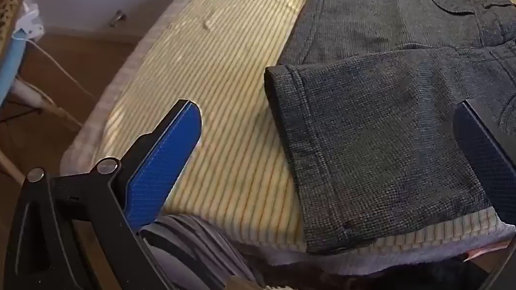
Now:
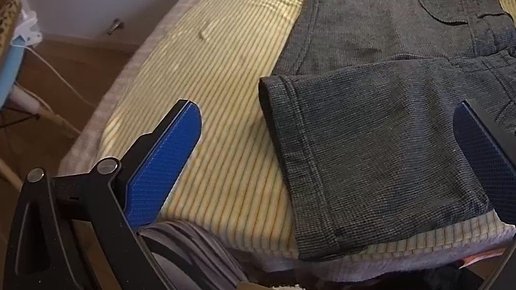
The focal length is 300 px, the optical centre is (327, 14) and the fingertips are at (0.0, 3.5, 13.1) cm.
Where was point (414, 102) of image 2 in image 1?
[422, 92]
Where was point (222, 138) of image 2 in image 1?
[227, 128]
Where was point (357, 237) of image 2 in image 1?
[367, 230]
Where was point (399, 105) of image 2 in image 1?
[407, 94]
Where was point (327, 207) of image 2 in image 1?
[335, 200]
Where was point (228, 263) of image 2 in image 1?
[233, 257]
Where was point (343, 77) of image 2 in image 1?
[350, 67]
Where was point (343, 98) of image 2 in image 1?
[350, 87]
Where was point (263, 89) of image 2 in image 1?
[269, 79]
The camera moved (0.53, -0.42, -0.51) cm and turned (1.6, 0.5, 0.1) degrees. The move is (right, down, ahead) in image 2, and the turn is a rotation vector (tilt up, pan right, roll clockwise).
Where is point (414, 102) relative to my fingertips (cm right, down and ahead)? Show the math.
Match in image 1: (422, 92)
Lens distortion: small
Without the rotation = (422, 92) rotated by (-1.6, -0.5, -0.1) degrees = (420, 101)
Disparity in x = 420 - 414 = 6 px, too small to triangulate
Depth ≈ 31.6 cm
Right of the camera ≈ 9.7 cm
Down from the camera ≈ 9.8 cm
From the fingertips = (right, down, depth) - fingertips = (9.7, 9.8, 31.6) - (0.0, 3.5, 13.1) = (9.7, 6.3, 18.5) cm
Between the fingers? no
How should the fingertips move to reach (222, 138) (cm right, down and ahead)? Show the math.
Match in image 1: (227, 128)
Lens distortion: too large to triangulate
Depth ≈ 31.1 cm
Right of the camera ≈ -12.2 cm
Down from the camera ≈ 14.3 cm
From the fingertips = (right, down, depth) - fingertips = (-12.2, 14.3, 31.1) - (0.0, 3.5, 13.1) = (-12.2, 10.8, 18.0) cm
Between the fingers? no
